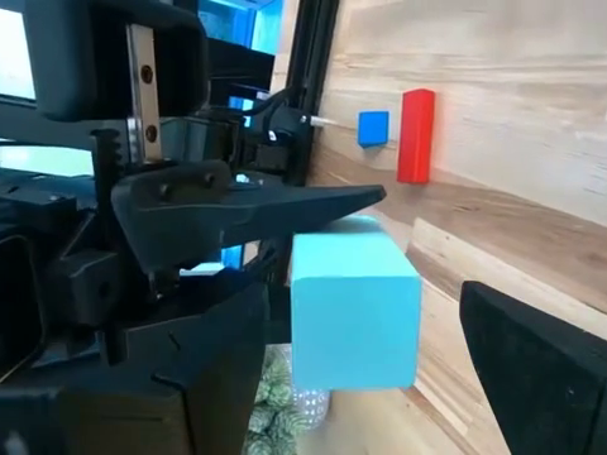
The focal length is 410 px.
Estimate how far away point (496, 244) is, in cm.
28.2
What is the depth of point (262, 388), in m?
0.40
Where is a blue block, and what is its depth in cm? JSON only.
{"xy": [354, 276], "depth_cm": 9.5}
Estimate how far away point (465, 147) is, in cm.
31.1
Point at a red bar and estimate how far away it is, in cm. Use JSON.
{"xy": [419, 99], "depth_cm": 33.7}
